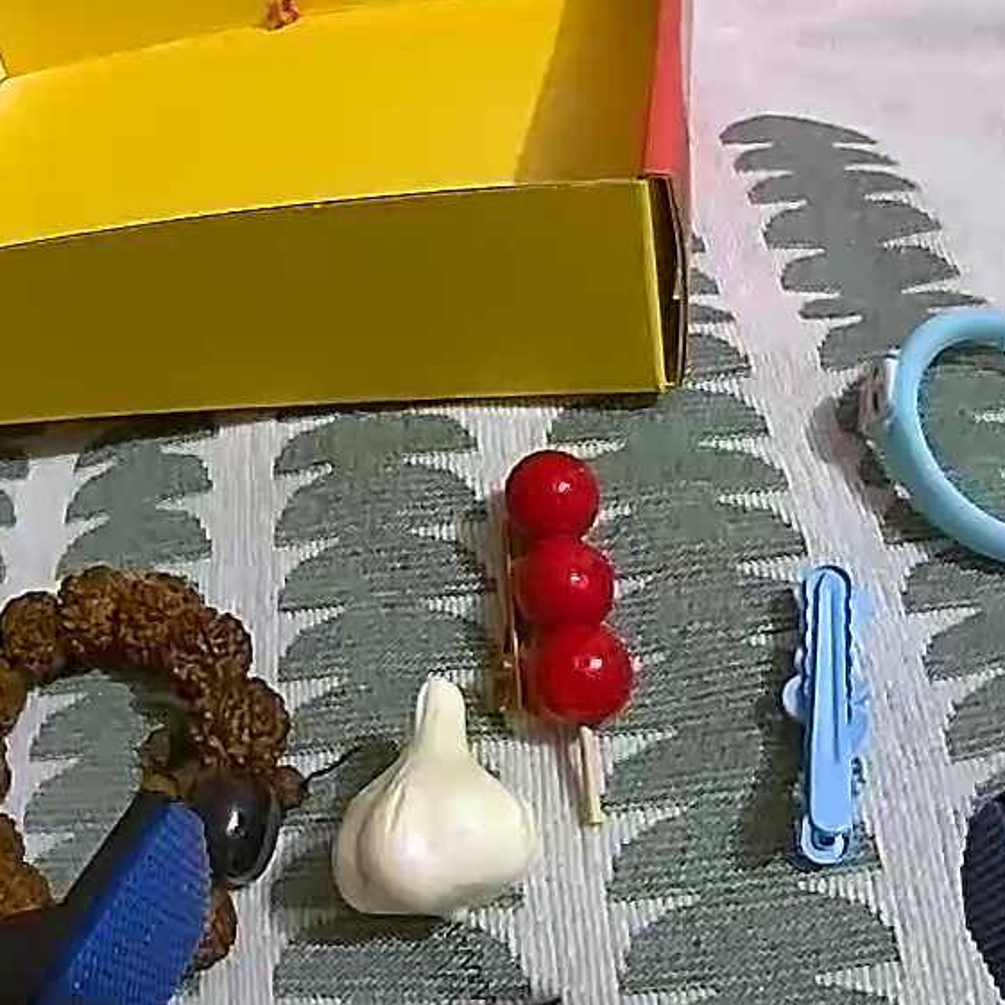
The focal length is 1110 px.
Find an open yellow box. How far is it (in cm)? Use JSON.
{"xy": [172, 330], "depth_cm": 24.1}
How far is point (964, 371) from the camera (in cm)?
24.9
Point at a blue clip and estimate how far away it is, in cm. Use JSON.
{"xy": [828, 708], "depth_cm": 19.4}
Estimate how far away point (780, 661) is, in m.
0.21
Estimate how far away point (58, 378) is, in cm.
25.5
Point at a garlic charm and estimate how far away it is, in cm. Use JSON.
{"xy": [434, 824], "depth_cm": 16.9}
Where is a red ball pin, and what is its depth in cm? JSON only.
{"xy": [566, 592], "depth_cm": 20.8}
